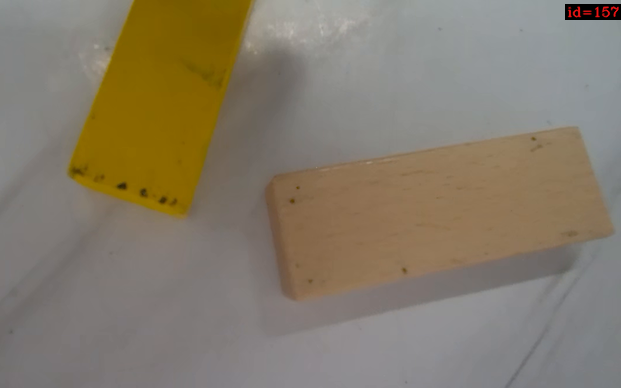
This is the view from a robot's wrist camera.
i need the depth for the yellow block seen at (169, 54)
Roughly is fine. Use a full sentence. From the viewpoint of this photo, the yellow block seen at (169, 54) is 9 cm away.
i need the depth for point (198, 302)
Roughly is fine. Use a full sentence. The depth at point (198, 302) is 10 cm.
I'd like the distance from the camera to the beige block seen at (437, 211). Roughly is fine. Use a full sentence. Relative to the camera, the beige block seen at (437, 211) sits at a depth of 11 cm.
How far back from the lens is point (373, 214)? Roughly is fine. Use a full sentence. The depth of point (373, 214) is 10 cm.
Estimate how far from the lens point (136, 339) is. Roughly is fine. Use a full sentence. Point (136, 339) appears at a camera distance of 9 cm.
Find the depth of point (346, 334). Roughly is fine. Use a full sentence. From the lens, point (346, 334) is about 11 cm away.
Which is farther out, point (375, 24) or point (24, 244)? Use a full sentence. In terms of distance to the camera, between point (375, 24) and point (24, 244) the larger belongs to point (375, 24).
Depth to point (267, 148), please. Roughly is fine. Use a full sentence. Along the camera's viewing axis, point (267, 148) is 11 cm out.
